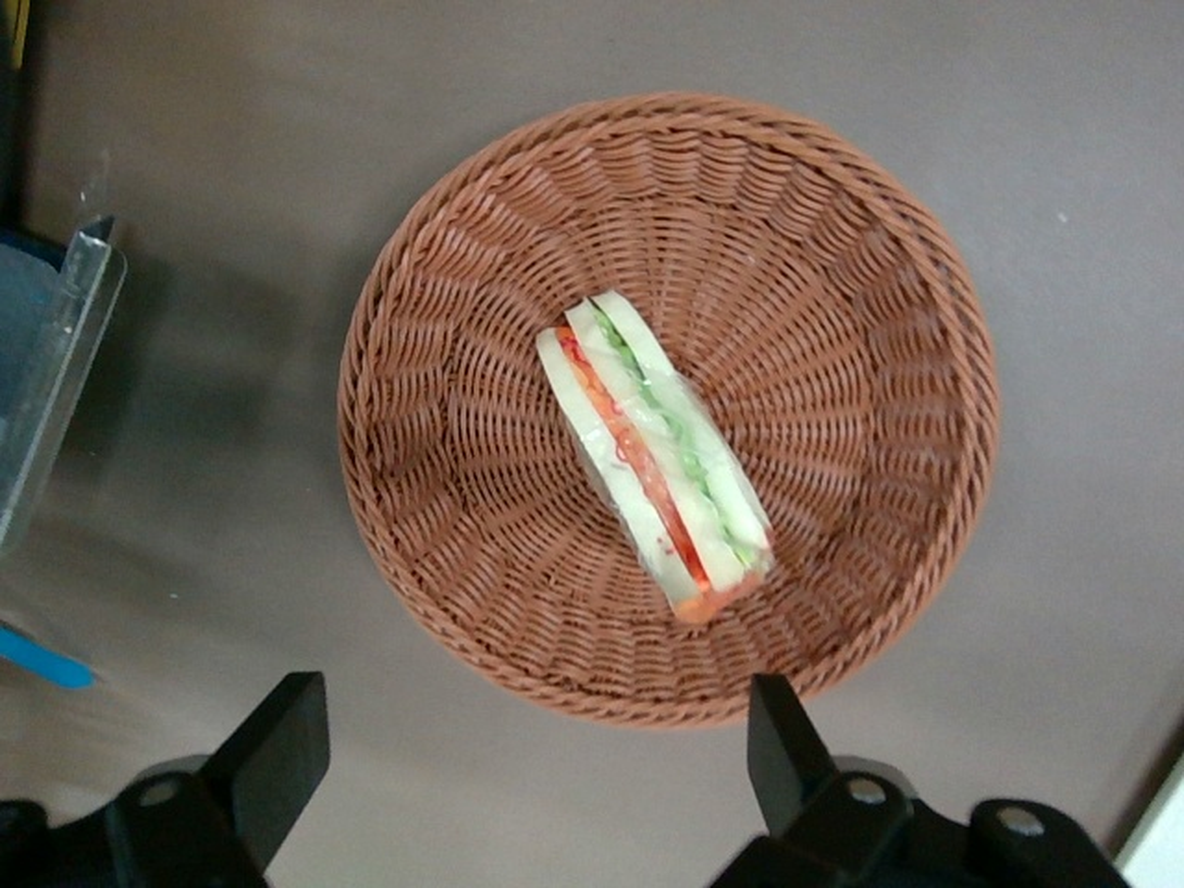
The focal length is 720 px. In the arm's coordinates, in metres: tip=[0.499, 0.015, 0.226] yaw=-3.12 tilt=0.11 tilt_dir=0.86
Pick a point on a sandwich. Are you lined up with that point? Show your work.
Sandwich: pixel (650, 454)
Going straight down, the gripper lands at: (593, 485)
Error right in the picture ≈ 0.024 m
Error up in the picture ≈ 0.021 m
Picture right, in the arm's axes = (cos(yaw), sin(yaw)) = (cos(-3.12), sin(-3.12)) = (-1.000, -0.022)
Picture up, in the arm's axes = (-sin(yaw), cos(yaw)) = (0.022, -1.000)
Move = error right × picture right + error up × picture up = 0.024 × (-1.000, -0.022) + 0.021 × (0.022, -1.000) = (-0.024, -0.022) m
Goal = tip + move = (0.499, 0.015) + (-0.024, -0.022) = (0.475, -0.007) m
Distance to move = √((-0.024)² + (-0.022)²) = 0.033 m
Lined up (within 0.02 m)? 0.033 ≥ 0.02, so no
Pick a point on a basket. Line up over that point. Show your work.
Basket: pixel (870, 276)
Going straight down, the gripper lands at: (593, 485)
Error right in the picture ≈ 0.122 m
Error up in the picture ≈ 0.088 m
Picture right, in the arm's axes = (cos(yaw), sin(yaw)) = (cos(-3.12), sin(-3.12)) = (-1.000, -0.022)
Picture up, in the arm's axes = (-sin(yaw), cos(yaw)) = (0.022, -1.000)
Move = error right × picture right + error up × picture up = 0.122 × (-1.000, -0.022) + 0.088 × (0.022, -1.000) = (-0.120, -0.091) m
Goal = tip + move = (0.499, 0.015) + (-0.120, -0.091) = (0.379, -0.076) m
Distance to move = √((-0.120)² + (-0.091)²) = 0.151 m
Lined up before moving (within 0.02 m)? 0.151 ≥ 0.02, so no
